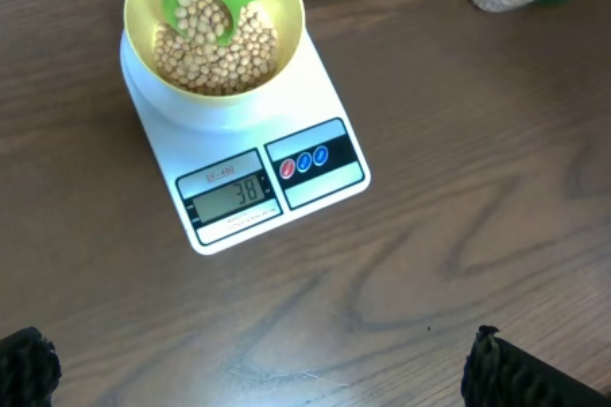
The pale yellow bowl seen at (281, 4) lies to the gripper's right.
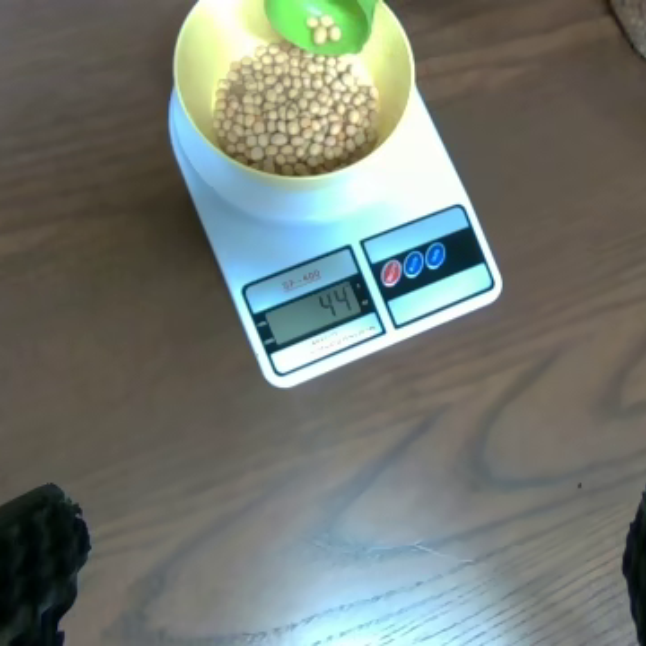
The display seen at (331, 305) lies to the gripper's left.
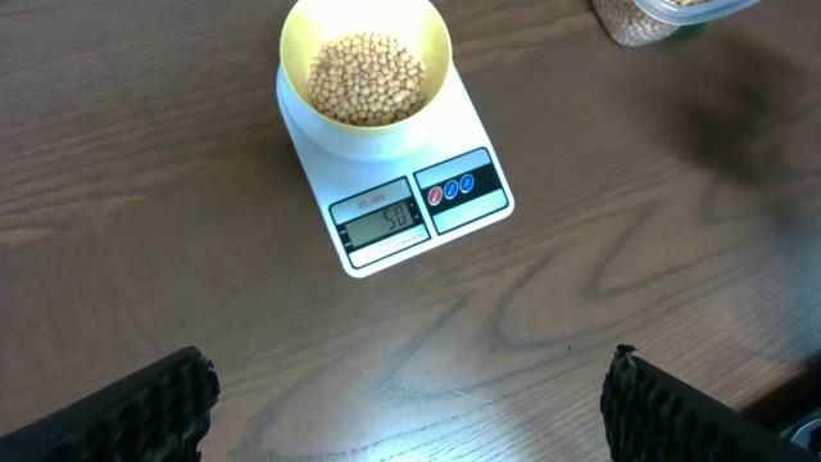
The pale yellow round bowl seen at (312, 25) lies to the gripper's left.
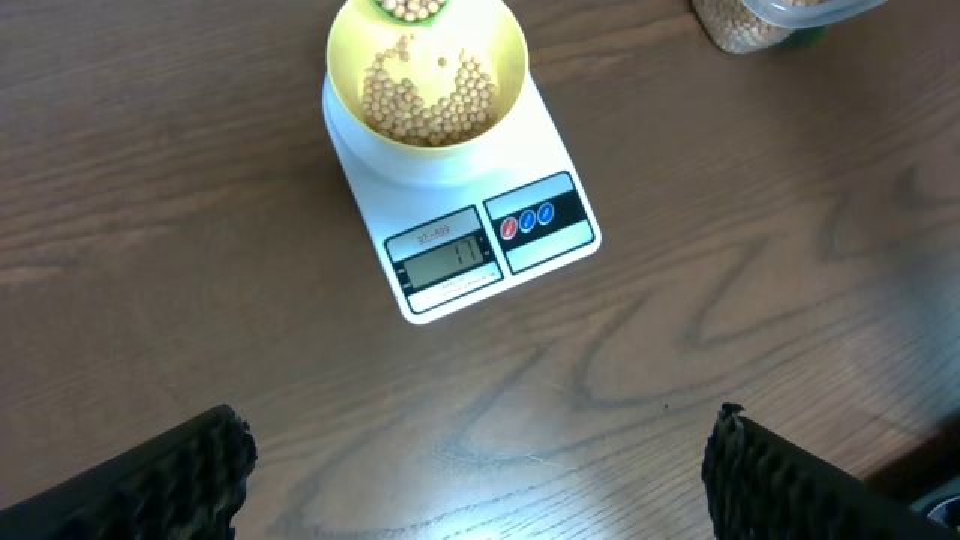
The display seen at (435, 264) lies to the gripper's left.
